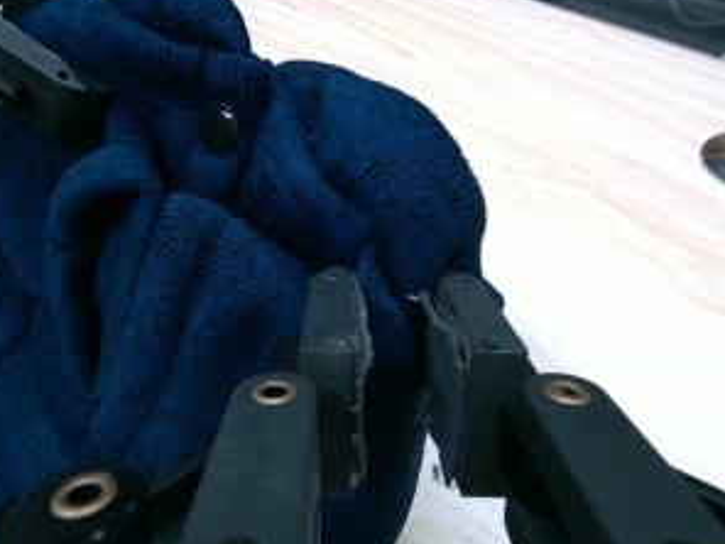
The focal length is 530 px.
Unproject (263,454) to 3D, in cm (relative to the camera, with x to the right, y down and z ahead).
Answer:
(-1.1, 2.0, 5.7)

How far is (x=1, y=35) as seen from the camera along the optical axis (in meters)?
0.126

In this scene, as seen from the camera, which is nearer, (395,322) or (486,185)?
(395,322)

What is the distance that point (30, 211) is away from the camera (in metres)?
0.165

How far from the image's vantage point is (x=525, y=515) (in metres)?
0.070

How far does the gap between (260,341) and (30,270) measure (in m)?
0.119

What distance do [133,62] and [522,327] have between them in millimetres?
184

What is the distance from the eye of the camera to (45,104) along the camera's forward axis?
0.436 feet

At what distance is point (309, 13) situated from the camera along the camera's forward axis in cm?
41.2

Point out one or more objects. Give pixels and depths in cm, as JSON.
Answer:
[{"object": "small dark button", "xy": [219, 123], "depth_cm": 12.7}]

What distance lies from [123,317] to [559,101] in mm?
292

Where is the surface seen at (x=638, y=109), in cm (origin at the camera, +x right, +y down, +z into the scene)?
(16.5, -9.8, 32.4)

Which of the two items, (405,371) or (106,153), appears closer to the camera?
(405,371)

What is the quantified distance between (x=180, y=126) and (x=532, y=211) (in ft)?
0.647

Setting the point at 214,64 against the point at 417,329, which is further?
the point at 214,64

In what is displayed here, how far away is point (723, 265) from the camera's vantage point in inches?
9.93

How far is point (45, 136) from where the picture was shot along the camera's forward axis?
5.92 inches

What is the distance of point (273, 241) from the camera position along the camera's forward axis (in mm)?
109
